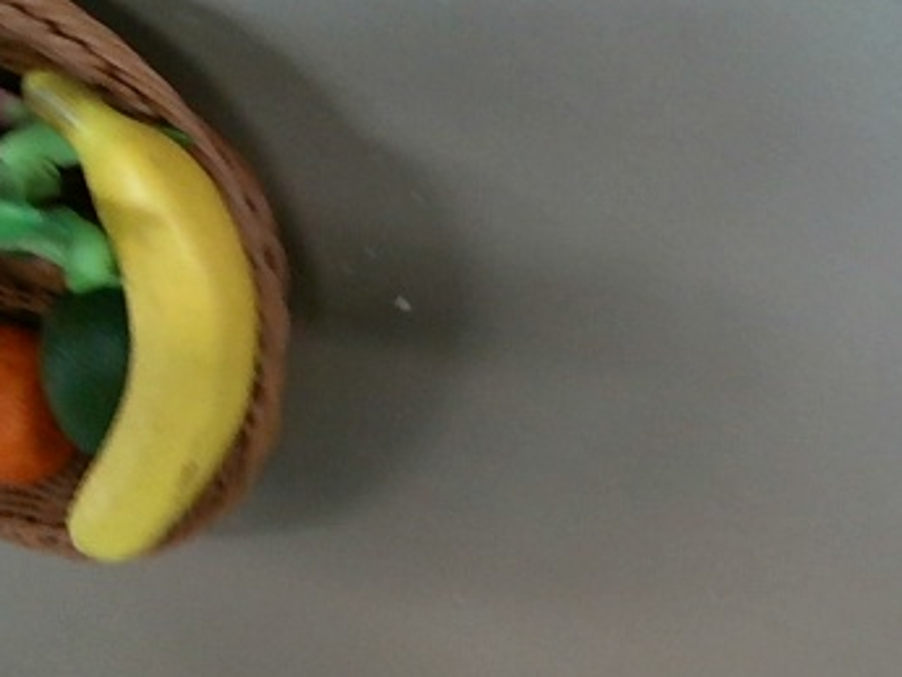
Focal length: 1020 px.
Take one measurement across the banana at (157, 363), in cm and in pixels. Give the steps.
Real size ≈ 14.9 cm
Edge pixels: (132, 119), (174, 525)
Size in the image = √((174 − 132)² + (525 − 119)²) = 408 px
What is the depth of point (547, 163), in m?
0.392
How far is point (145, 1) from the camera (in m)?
0.395
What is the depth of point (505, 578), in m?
0.487
